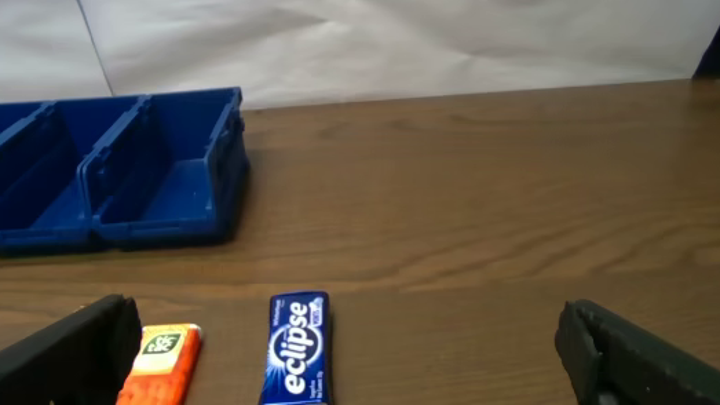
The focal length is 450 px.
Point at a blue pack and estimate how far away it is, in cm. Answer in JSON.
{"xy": [298, 349], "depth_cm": 26.1}
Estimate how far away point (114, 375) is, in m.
0.09
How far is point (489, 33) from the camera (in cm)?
58.3
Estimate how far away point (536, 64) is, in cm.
61.2
